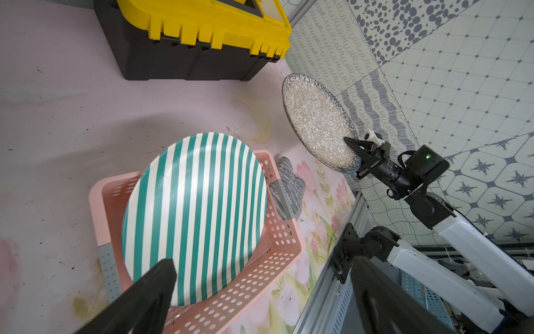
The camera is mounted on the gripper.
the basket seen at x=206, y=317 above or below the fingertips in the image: Below
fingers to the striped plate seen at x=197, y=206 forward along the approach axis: 16.2 centimeters
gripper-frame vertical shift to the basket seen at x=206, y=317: Down 20.6 centimeters
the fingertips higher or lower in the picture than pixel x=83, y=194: Lower
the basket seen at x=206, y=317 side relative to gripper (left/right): Left
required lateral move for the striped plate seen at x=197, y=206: Left
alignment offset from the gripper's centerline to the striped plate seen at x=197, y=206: Left 10.0 centimeters, down 9.5 centimeters
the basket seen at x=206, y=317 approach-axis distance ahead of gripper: 7.8 centimeters
